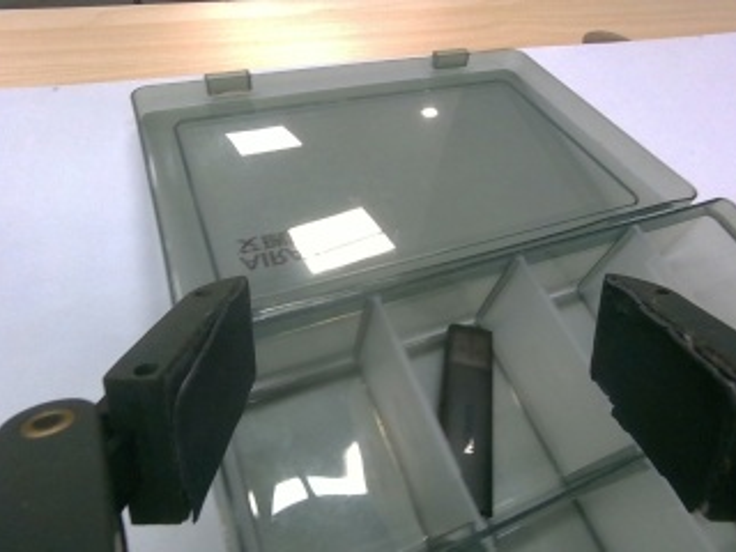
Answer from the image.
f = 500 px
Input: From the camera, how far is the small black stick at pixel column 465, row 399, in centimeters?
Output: 16.0 centimeters
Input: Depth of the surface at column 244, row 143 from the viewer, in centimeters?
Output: 21.8 centimeters
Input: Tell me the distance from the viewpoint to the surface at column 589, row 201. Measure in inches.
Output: 9.1 inches
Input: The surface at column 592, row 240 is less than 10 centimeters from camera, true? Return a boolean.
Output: False
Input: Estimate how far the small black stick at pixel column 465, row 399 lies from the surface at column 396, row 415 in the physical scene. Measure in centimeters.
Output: 2.9 centimeters
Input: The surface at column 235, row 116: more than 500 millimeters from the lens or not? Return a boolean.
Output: False
